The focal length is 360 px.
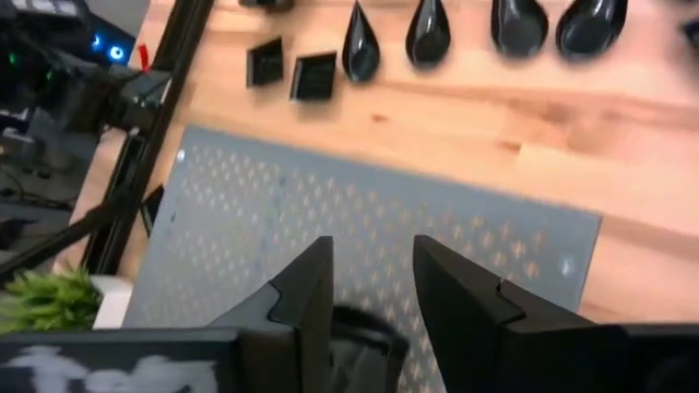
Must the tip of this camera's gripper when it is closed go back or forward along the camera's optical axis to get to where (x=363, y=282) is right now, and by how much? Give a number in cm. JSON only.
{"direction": "forward", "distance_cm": 10.8}

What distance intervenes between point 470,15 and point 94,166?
2.243ft

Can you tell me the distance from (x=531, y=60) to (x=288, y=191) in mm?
268

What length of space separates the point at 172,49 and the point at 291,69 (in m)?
0.26

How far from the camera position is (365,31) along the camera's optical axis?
416mm

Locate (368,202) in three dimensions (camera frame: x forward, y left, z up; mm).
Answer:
(225, -14, -5)

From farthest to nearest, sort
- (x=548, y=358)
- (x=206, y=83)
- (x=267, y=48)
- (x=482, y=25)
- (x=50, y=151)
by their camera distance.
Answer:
(x=50, y=151), (x=206, y=83), (x=267, y=48), (x=482, y=25), (x=548, y=358)

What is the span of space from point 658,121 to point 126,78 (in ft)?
2.27

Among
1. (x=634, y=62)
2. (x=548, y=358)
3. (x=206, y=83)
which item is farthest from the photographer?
(x=206, y=83)

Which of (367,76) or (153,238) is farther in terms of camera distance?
(367,76)

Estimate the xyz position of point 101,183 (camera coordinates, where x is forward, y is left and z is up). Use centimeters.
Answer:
(63.8, 44.6, 1.8)

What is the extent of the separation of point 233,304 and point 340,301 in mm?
89

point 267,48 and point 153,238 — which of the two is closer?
point 153,238

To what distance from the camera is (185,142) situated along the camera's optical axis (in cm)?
31.8

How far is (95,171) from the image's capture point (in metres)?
0.66

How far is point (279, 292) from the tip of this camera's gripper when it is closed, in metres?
0.05

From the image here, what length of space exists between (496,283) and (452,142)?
0.30 meters

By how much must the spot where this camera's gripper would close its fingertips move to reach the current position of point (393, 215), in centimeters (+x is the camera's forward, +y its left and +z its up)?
(10.7, -1.8, 0.6)

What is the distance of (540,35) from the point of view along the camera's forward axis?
33.1 centimetres

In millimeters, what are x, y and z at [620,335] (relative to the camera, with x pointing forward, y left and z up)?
(38, -30, -15)

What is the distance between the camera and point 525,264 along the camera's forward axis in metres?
0.18

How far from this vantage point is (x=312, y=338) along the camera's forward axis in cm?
6.9

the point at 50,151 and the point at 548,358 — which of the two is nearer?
the point at 548,358

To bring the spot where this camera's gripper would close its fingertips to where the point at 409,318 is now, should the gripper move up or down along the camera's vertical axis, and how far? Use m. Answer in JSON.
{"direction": "down", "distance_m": 0.052}

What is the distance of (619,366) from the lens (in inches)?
1.51

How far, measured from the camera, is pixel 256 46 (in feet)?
1.72

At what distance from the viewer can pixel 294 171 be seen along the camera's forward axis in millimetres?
255
